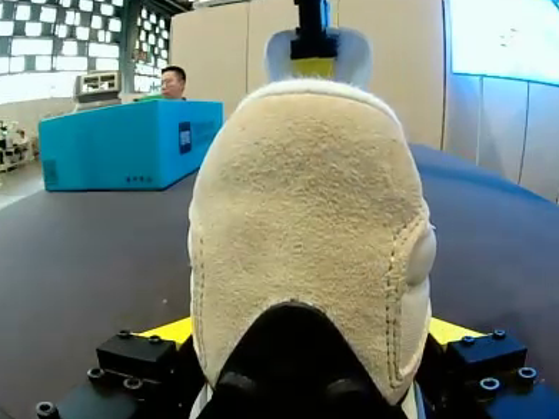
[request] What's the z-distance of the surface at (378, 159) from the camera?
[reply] It's 0.07 metres away.
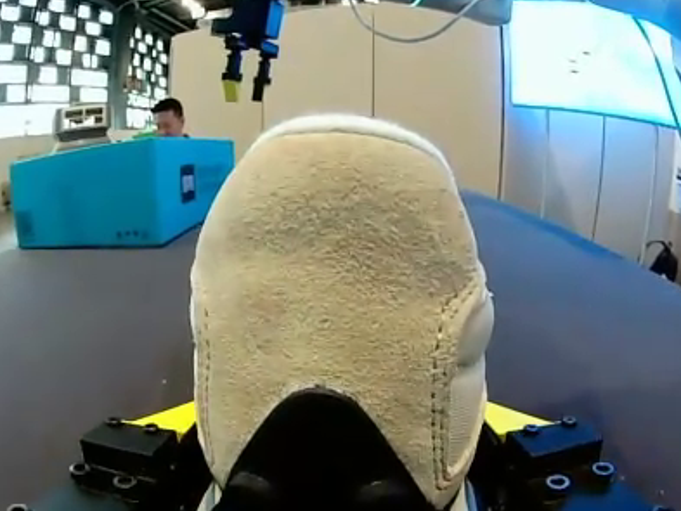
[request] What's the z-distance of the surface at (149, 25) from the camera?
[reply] It's 5.16 metres away.
